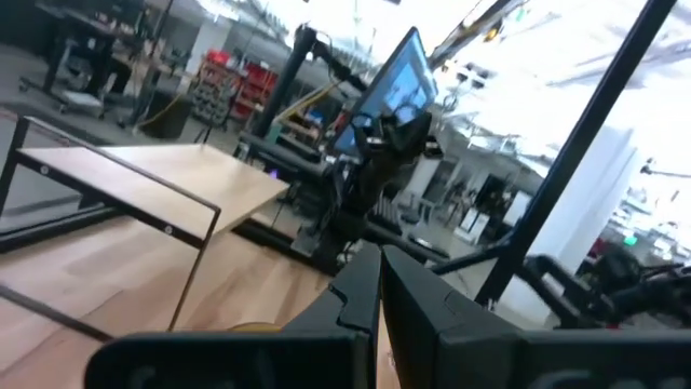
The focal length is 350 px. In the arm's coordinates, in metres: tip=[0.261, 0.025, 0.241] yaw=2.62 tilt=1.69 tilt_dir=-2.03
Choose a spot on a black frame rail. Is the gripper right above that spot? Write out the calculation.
Black frame rail: at (17, 158)
Where the gripper would land: below the picture
Offset right in the picture ≈ -0.302 m
Offset up in the picture ≈ 0.231 m
Picture right, in the arm's axes = (cos(yaw), sin(yaw)) = (cos(2.62), sin(2.62)) = (-0.867, 0.498)
Picture up, in the arm's axes = (-sin(yaw), cos(yaw)) = (-0.498, -0.867)
Move = offset right × picture right + offset up × picture up = -0.302 × (-0.867, 0.498) + 0.231 × (-0.498, -0.867) = (0.147, -0.351) m
Target = tip + move = (0.261, 0.025) + (0.147, -0.351) = (0.408, -0.326) m
Distance to move = √(0.147² + (-0.351)²) = 0.381 m
Lined up (within 0.02 m)? 0.381 ≥ 0.02, so no
